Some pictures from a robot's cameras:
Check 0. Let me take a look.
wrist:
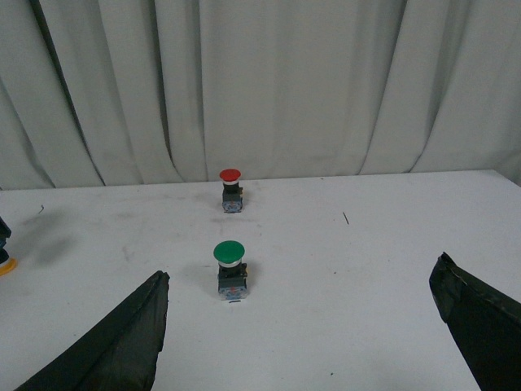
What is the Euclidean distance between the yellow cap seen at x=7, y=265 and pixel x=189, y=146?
0.358 m
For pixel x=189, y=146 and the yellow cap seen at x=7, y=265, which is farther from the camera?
pixel x=189, y=146
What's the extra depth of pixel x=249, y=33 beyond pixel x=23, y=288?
0.081 m
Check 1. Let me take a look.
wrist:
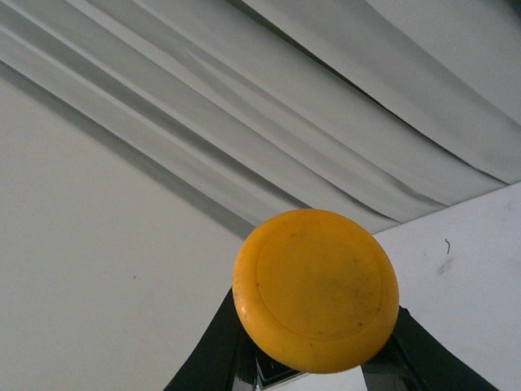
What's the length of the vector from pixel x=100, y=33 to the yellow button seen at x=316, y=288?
0.661 m
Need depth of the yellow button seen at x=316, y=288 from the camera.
0.066 m
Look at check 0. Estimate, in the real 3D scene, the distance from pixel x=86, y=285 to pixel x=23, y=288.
0.088 m
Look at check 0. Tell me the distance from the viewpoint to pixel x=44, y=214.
0.619 m
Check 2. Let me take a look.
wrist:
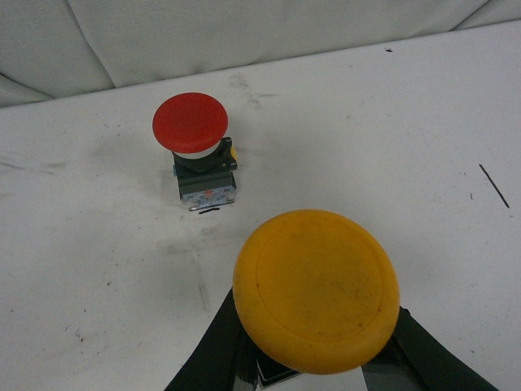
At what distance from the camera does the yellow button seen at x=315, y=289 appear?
0.067 m
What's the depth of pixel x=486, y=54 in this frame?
0.301 m
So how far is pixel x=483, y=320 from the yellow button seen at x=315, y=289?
0.184 m
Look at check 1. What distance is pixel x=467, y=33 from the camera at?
0.317 m
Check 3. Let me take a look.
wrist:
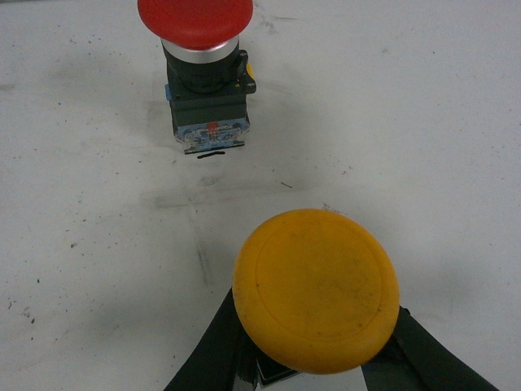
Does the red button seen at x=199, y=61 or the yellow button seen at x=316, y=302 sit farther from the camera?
the red button
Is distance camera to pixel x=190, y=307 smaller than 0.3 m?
yes
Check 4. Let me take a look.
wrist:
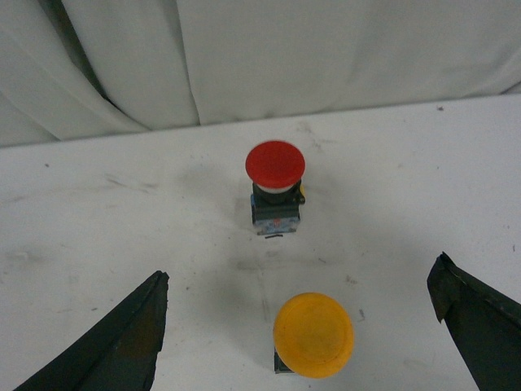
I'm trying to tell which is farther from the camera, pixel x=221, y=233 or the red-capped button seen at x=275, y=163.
pixel x=221, y=233
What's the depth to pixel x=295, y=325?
0.154 m
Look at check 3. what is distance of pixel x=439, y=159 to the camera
0.180 m
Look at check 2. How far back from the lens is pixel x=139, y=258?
0.207 m
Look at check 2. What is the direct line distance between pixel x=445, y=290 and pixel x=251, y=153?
0.159 m
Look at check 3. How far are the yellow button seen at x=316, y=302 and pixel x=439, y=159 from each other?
0.151 m
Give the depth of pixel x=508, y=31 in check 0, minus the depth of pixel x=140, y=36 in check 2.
0.325 m
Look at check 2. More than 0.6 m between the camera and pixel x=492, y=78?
no
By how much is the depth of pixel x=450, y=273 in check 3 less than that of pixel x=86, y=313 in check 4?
0.078 m
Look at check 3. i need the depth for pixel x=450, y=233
0.163 m
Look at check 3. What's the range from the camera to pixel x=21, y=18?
0.197 m
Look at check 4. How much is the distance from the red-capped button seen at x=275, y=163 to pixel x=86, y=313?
0.174 m
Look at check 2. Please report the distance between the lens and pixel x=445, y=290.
0.200 m
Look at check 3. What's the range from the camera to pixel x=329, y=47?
0.208 m
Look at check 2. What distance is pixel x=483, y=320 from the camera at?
0.193 m
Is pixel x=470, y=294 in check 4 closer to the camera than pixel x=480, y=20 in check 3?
yes
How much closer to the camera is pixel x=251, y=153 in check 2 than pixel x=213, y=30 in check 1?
0.196 m
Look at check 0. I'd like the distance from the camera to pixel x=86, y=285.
0.458 m
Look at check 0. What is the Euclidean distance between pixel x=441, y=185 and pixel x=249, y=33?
0.486 m
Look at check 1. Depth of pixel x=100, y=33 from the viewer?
0.568 m
